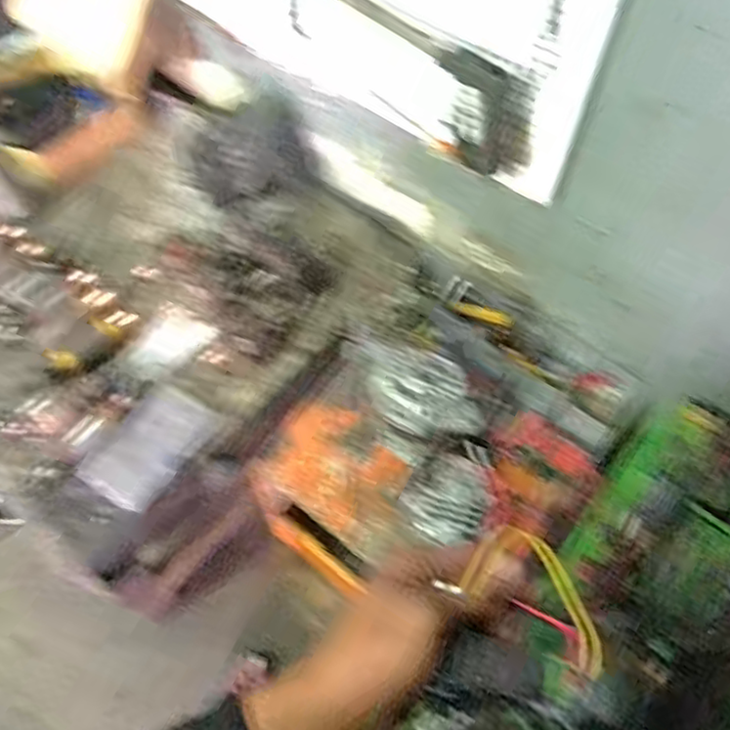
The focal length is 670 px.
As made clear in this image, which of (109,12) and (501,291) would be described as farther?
(109,12)

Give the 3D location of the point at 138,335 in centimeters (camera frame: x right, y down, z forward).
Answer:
(-35.4, -4.7, 106.9)

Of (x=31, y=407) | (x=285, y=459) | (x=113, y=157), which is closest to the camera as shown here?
(x=31, y=407)

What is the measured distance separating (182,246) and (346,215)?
29.5 centimetres

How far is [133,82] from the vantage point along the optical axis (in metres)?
1.261

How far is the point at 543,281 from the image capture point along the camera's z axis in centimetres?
111.1

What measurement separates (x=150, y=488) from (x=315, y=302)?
0.373m

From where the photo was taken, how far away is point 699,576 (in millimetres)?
822

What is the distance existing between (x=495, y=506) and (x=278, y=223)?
61.3cm

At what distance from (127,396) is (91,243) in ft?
1.051

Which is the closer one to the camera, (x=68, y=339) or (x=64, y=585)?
(x=68, y=339)

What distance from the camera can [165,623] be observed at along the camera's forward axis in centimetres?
138.5

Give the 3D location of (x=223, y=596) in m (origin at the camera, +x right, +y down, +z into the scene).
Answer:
(-0.291, 0.476, 1.412)

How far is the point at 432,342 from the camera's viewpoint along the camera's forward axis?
1.089 meters

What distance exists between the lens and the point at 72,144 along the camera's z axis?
1.281m

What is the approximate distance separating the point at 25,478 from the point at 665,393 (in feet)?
3.097

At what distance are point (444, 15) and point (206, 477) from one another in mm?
709

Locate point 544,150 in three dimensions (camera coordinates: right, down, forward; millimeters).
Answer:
(223, -266, 818)

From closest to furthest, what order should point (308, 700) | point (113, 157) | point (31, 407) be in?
point (308, 700)
point (31, 407)
point (113, 157)

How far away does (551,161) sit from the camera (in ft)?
2.691

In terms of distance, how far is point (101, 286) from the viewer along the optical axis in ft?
3.639

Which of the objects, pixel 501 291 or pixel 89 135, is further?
pixel 89 135

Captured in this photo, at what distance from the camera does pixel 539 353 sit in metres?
1.119
